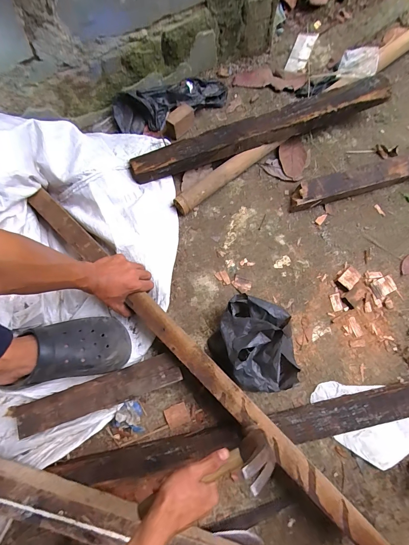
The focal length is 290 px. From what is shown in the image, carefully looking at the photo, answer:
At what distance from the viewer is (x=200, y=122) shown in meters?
0.81

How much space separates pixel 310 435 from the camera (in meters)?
0.58

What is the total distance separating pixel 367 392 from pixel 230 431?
0.31 metres

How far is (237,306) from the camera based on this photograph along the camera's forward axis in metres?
0.63

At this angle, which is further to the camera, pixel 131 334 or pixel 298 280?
pixel 298 280

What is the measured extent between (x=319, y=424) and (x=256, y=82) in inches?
35.02

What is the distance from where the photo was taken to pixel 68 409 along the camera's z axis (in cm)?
55.7

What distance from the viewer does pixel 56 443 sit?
22.91 inches

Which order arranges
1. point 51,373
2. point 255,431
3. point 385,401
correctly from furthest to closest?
1. point 385,401
2. point 51,373
3. point 255,431

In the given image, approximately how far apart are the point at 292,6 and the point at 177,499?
130.8 cm

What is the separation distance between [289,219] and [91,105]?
0.58 metres

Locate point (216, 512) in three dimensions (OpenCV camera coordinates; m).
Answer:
(0.024, 0.476, 0.579)

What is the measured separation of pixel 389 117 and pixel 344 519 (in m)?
0.97

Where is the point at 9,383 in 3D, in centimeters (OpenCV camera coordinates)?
(-35.9, 20.4, 53.8)

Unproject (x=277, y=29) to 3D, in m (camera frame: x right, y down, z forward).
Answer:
(0.225, -0.748, 0.900)

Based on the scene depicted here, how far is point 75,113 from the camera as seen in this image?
740 millimetres

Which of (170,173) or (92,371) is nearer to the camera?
(92,371)

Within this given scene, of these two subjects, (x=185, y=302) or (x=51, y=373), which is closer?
(x=51, y=373)

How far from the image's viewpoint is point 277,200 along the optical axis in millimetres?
761

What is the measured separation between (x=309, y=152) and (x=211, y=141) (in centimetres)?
28.7

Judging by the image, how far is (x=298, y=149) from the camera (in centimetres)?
79.5

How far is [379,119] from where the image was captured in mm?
835

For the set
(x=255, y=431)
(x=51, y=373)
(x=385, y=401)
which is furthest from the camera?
(x=385, y=401)
